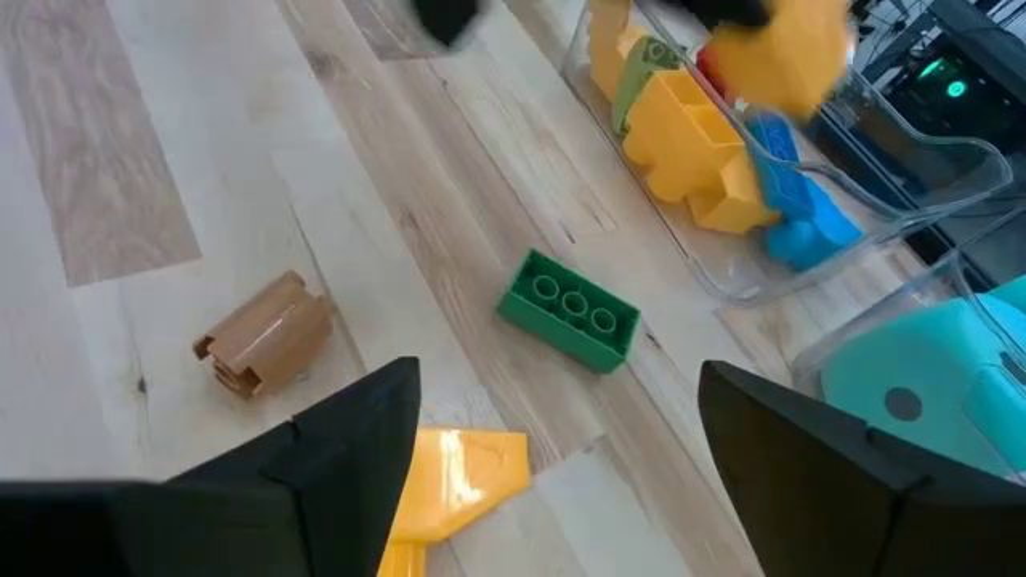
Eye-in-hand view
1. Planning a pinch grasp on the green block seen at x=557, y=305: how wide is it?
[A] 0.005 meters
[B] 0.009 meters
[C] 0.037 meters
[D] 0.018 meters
C
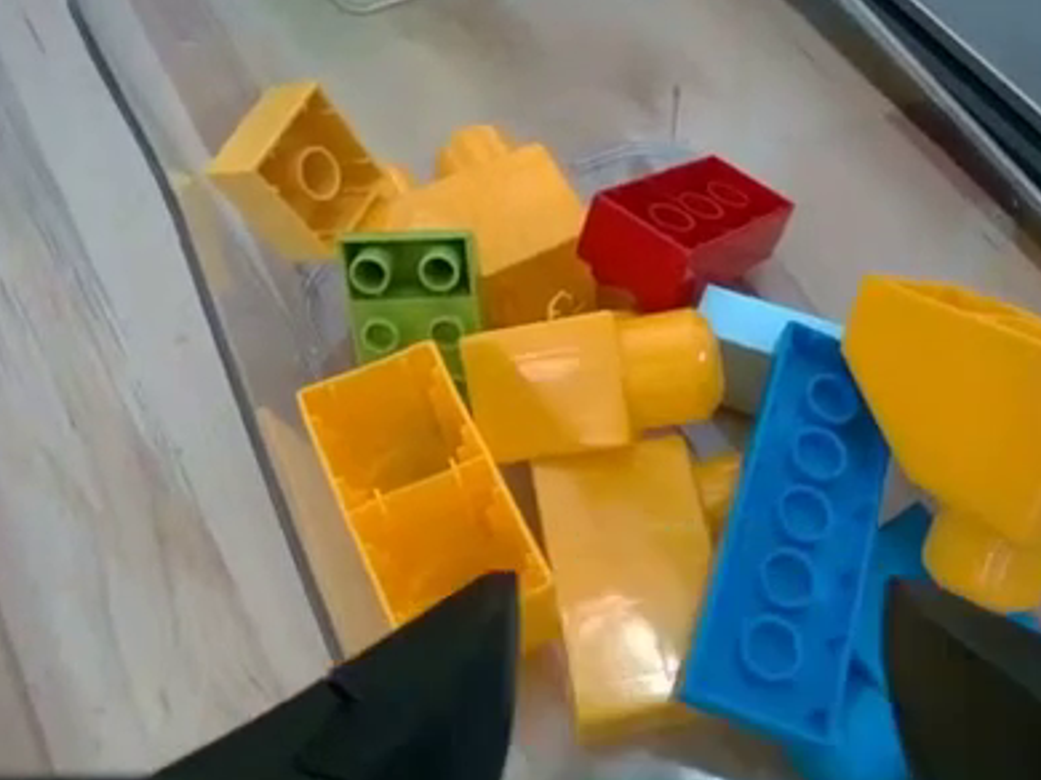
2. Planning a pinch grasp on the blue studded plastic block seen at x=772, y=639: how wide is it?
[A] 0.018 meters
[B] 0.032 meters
B
